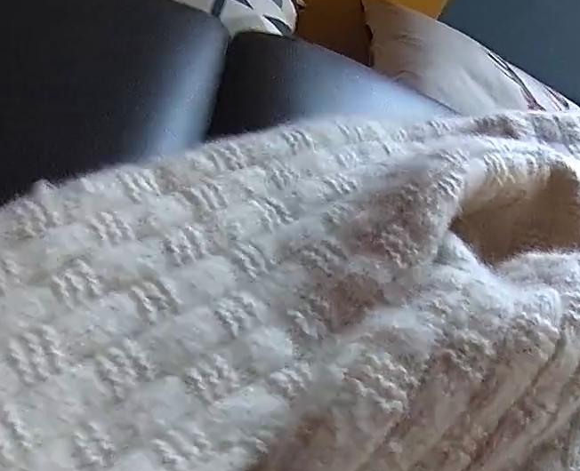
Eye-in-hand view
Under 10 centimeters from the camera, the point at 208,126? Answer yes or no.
No
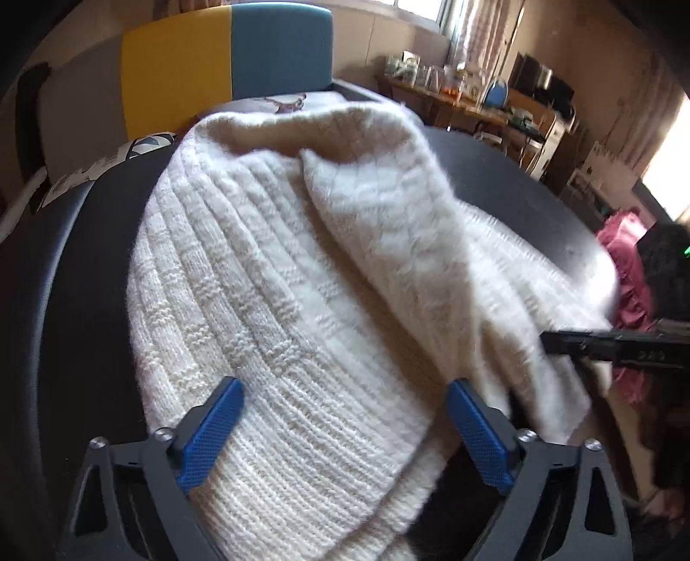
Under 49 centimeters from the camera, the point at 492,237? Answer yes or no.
Yes
